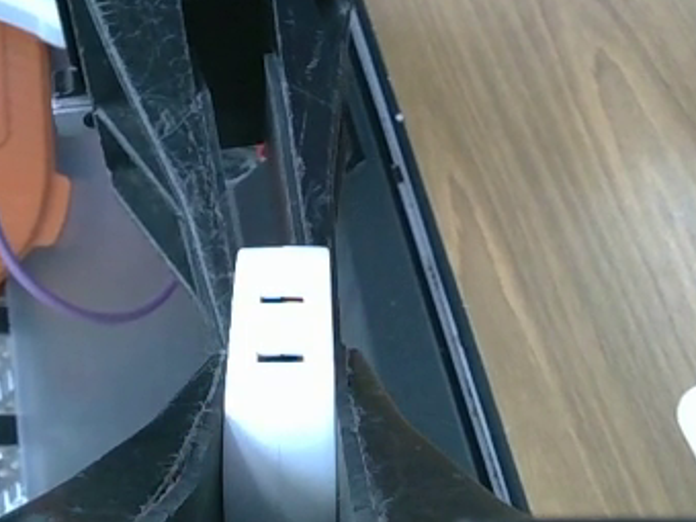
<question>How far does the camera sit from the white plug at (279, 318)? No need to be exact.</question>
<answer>Approx. 13 centimeters.</answer>
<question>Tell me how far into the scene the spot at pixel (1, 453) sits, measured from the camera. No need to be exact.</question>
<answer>Approx. 77 centimeters.</answer>
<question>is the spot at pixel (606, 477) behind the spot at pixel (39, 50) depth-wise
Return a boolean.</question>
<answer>False</answer>
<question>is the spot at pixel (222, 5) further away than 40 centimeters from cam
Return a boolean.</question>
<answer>False</answer>
